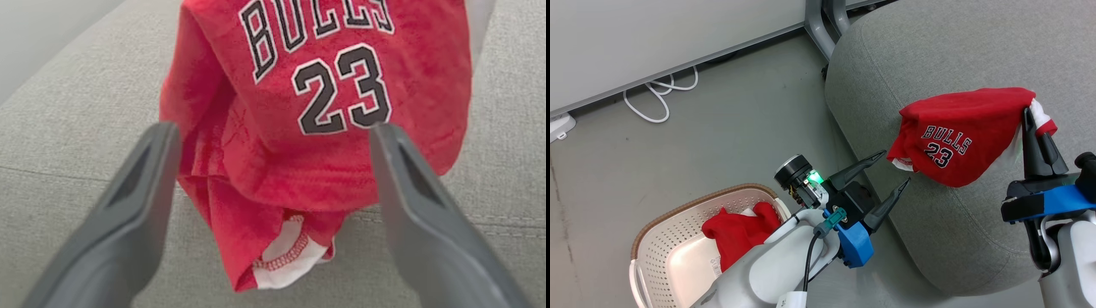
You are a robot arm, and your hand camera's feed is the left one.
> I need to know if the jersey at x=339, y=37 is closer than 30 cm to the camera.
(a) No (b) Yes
(b) Yes
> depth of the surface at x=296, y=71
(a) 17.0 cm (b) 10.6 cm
(a) 17.0 cm
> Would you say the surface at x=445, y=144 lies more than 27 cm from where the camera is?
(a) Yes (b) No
(b) No
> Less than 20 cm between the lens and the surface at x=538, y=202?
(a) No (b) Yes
(a) No
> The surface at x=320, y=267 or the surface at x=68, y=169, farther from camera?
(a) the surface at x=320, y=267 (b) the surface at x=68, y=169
(b) the surface at x=68, y=169
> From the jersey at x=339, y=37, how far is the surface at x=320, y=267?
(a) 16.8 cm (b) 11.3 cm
(a) 16.8 cm
